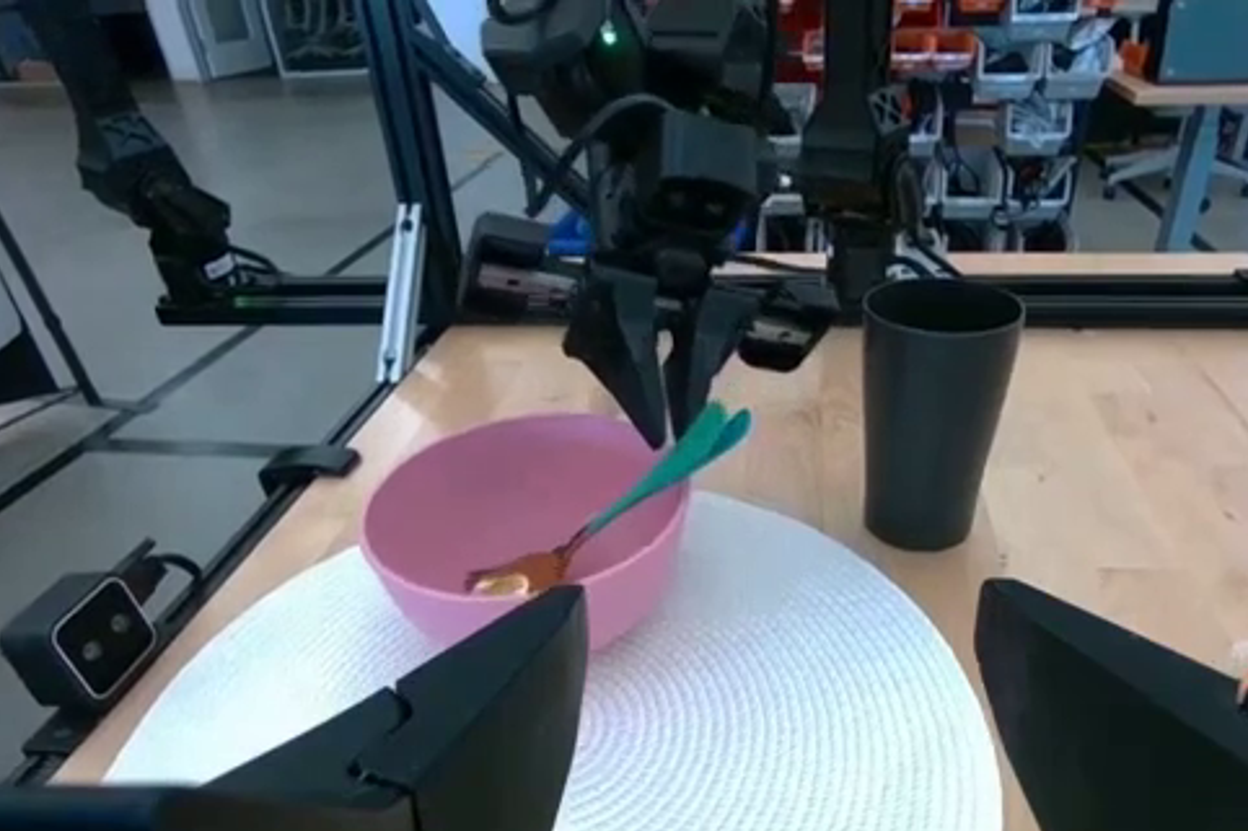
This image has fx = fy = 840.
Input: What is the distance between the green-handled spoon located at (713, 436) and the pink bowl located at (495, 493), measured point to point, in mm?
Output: Approx. 132 millimetres
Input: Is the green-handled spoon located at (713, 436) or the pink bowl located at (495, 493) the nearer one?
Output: The green-handled spoon
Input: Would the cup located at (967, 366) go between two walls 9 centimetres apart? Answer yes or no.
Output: Yes
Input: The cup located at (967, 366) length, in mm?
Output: Approx. 141 millimetres
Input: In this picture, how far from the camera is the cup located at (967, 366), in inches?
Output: Approx. 15.4 inches
